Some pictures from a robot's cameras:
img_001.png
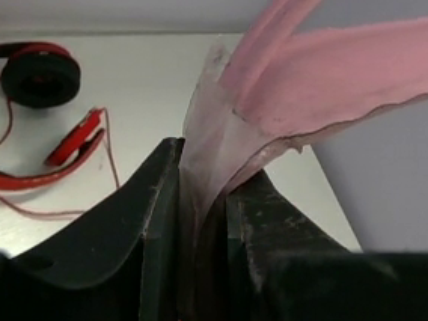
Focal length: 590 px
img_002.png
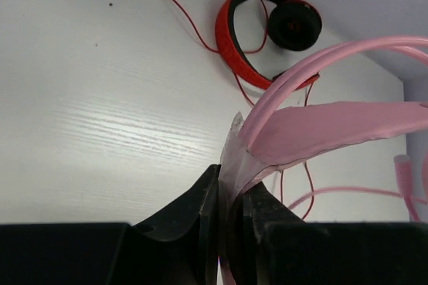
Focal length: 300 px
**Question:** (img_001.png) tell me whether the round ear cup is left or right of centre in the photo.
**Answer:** left

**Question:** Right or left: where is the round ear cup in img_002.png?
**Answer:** right

